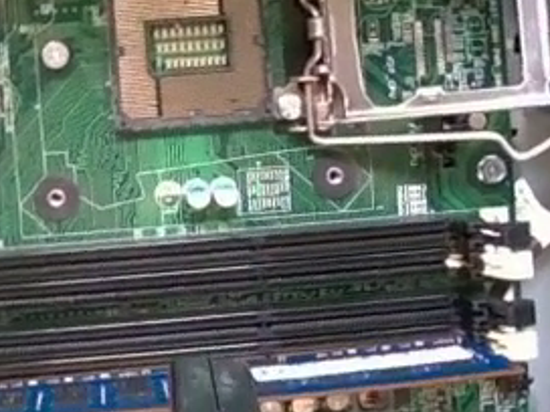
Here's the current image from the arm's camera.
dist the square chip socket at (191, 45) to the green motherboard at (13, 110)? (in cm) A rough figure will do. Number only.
5

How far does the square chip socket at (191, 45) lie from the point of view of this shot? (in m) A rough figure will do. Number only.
0.21

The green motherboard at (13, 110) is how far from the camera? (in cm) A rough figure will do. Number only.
20

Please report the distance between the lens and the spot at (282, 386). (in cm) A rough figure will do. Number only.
19

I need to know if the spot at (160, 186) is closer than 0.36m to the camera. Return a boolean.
True

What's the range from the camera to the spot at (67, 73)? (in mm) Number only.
206

